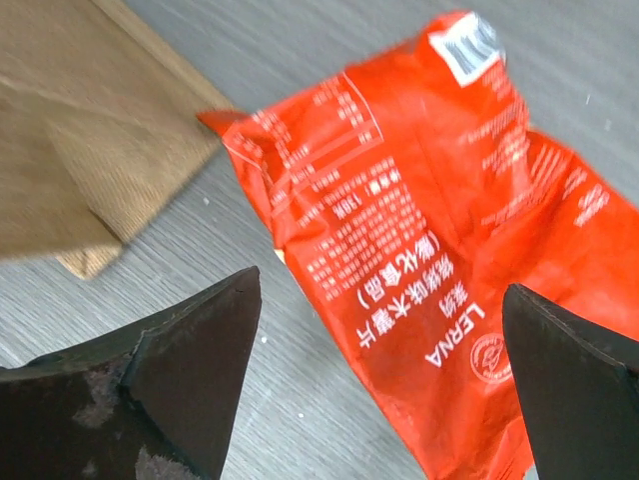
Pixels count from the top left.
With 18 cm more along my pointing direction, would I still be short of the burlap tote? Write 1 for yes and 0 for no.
0
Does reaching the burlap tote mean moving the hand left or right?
left
